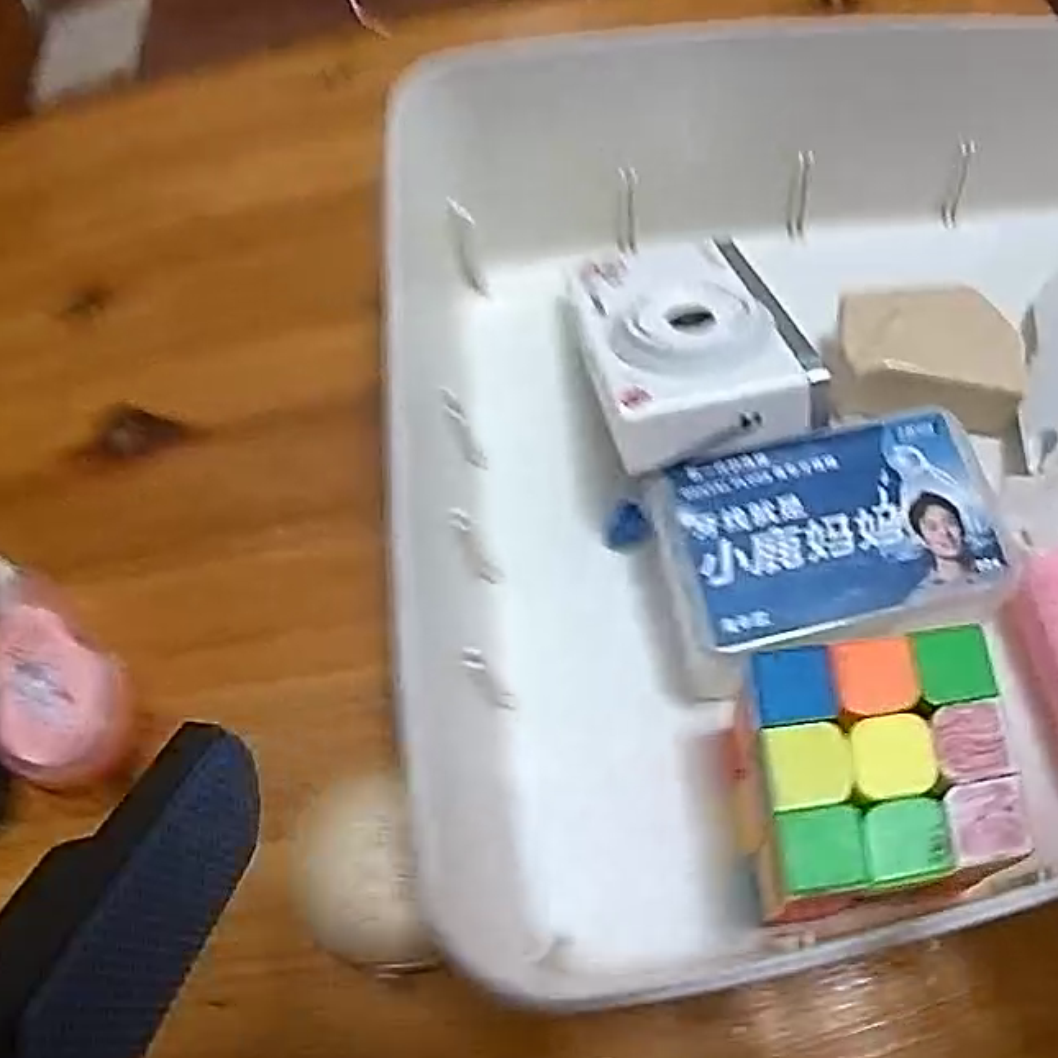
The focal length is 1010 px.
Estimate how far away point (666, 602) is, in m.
0.273
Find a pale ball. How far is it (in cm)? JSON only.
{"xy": [361, 866], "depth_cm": 21.9}
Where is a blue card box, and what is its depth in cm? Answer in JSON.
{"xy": [827, 538], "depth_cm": 24.7}
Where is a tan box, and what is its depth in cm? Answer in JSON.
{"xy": [925, 351], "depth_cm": 29.0}
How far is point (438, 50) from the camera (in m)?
0.407
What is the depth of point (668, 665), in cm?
26.4
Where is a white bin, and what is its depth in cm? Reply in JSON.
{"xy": [489, 268], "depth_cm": 32.9}
